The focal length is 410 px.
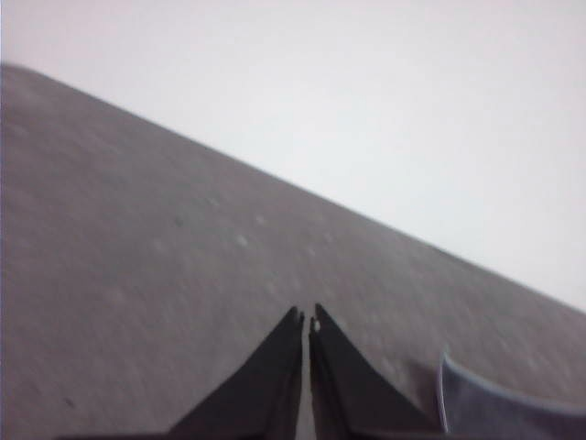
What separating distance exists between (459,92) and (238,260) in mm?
464

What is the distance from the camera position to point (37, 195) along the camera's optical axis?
40.9 cm

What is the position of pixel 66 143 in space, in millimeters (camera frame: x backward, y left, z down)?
(-523, 298, -95)

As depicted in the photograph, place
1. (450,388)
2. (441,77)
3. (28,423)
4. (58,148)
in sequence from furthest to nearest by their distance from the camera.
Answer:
(441,77)
(58,148)
(450,388)
(28,423)

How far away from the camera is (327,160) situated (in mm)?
736

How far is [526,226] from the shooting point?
0.79 m

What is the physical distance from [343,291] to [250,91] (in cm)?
37.1

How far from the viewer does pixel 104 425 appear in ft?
0.82

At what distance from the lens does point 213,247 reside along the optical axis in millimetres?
470

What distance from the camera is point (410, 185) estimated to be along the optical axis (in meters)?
0.75

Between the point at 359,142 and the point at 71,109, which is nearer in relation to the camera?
the point at 71,109

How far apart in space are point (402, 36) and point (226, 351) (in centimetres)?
53.7

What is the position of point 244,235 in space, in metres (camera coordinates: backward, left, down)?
(-0.526, 0.076, 0.020)

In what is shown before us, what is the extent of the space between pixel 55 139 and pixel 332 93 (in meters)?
0.41

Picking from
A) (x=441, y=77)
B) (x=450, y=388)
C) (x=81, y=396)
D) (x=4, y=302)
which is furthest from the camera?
(x=441, y=77)

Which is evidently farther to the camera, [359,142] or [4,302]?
[359,142]

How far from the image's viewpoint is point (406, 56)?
65.7 centimetres

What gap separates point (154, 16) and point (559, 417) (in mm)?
766

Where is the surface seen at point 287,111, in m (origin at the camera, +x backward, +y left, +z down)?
(-0.699, 0.030, -0.182)

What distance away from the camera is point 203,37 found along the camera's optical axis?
649mm

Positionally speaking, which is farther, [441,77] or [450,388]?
[441,77]

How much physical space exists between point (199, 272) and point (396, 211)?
46.0 cm

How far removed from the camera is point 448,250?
2.665ft
